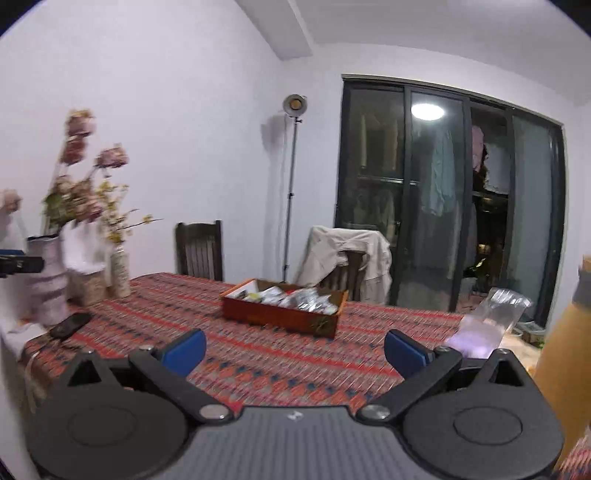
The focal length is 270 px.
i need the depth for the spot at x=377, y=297 1544 millimeters
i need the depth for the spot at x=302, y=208 2248 millimeters
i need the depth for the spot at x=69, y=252 672 millimeters
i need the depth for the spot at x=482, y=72 1565 millimeters
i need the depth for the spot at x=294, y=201 2254 millimeters
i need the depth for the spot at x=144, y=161 964 millimeters
